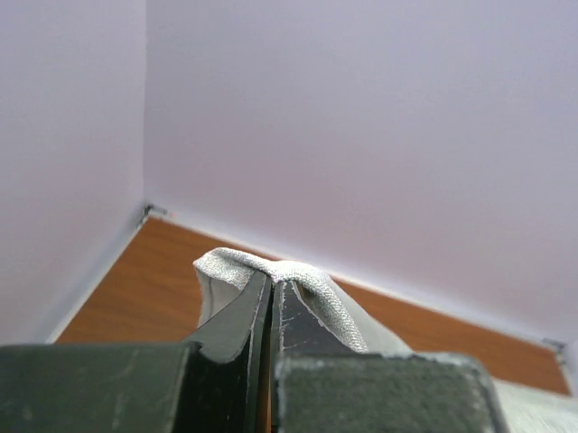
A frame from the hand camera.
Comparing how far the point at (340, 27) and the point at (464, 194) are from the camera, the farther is the point at (464, 194).
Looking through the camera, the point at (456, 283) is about 871 mm away.
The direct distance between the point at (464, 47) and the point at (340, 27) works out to 199 mm.
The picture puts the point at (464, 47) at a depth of 549 mm.
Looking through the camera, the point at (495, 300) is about 886 mm away.
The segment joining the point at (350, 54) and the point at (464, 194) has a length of 358 mm.
